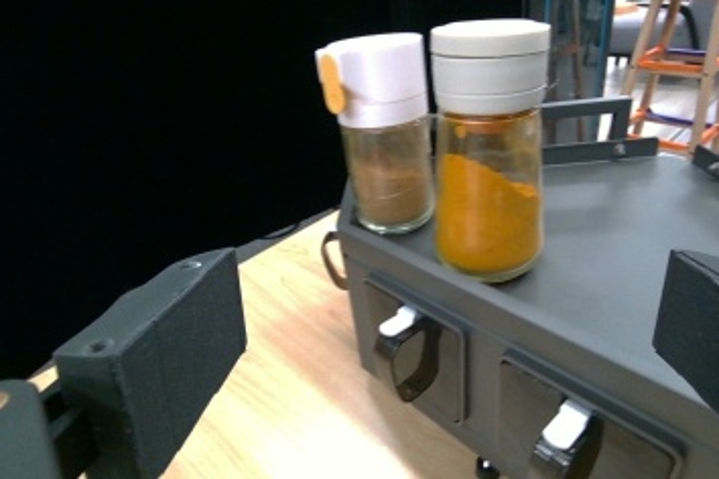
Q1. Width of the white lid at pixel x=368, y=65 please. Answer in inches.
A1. Around 2.4 inches

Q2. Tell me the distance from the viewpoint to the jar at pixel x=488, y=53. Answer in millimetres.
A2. Around 201 millimetres

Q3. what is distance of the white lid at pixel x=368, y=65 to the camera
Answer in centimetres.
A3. Around 25.3 centimetres

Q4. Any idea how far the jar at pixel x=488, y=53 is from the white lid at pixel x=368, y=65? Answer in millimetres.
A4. Around 80 millimetres

